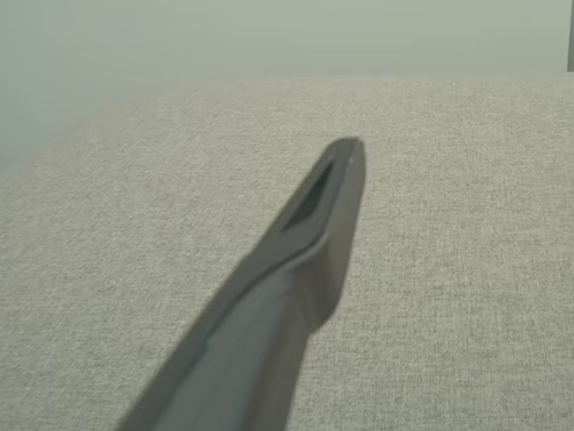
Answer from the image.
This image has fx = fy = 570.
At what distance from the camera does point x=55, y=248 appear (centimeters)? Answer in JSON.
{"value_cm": 37.8}
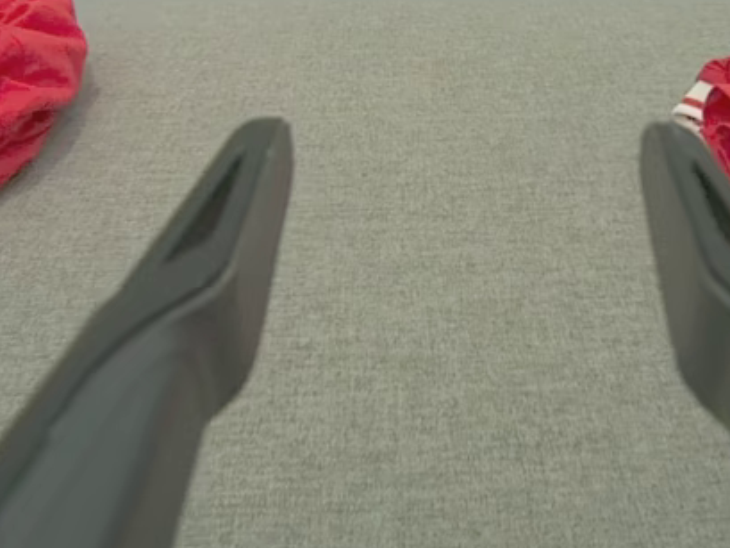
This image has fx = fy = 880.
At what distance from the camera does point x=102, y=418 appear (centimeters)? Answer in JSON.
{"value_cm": 7.1}
